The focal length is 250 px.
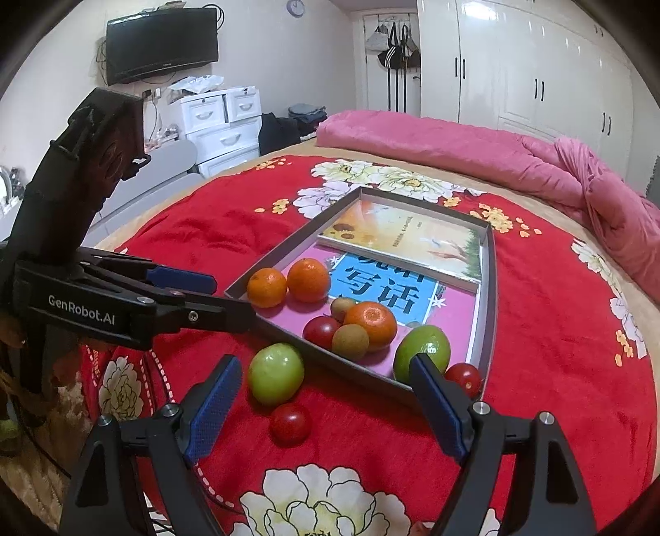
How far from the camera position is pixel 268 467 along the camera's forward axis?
0.138m

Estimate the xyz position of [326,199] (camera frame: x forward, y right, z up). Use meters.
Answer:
(0.414, -0.001, 0.152)

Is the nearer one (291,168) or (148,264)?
(148,264)

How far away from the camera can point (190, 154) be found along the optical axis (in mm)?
1028

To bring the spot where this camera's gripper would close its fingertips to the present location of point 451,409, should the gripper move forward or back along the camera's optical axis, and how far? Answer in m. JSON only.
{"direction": "back", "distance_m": 0.057}

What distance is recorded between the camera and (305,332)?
0.190 m

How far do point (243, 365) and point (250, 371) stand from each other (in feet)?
0.102

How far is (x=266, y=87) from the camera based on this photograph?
5.248ft

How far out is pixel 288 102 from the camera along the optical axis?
6.149ft

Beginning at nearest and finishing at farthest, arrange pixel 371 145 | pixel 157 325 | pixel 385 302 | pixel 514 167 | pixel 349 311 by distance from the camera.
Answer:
pixel 157 325
pixel 349 311
pixel 385 302
pixel 514 167
pixel 371 145

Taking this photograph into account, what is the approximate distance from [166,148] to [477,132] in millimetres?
1443

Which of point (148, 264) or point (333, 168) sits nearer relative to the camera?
point (148, 264)

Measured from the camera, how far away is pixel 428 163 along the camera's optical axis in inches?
24.44

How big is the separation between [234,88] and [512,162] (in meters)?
1.452

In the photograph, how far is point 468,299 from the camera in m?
0.240

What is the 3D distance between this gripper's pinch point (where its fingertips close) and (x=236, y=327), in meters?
0.054

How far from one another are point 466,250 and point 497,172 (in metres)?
0.453

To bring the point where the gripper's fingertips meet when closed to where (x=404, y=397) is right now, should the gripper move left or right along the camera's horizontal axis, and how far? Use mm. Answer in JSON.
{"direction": "right", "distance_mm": 51}

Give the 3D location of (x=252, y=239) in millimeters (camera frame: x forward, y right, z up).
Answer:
(346, -107, 70)

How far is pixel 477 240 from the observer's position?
0.313 m

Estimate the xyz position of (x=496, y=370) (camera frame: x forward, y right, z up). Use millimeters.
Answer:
(175, 145, -70)

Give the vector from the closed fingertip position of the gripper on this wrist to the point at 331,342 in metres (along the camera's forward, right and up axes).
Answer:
(0.051, 0.002, -0.003)

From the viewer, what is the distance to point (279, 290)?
22.3 centimetres

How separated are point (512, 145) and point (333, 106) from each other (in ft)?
7.748

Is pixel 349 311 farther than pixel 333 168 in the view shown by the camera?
No

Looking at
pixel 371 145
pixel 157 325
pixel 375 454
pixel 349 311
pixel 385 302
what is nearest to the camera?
pixel 157 325

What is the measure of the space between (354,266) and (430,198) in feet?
0.816
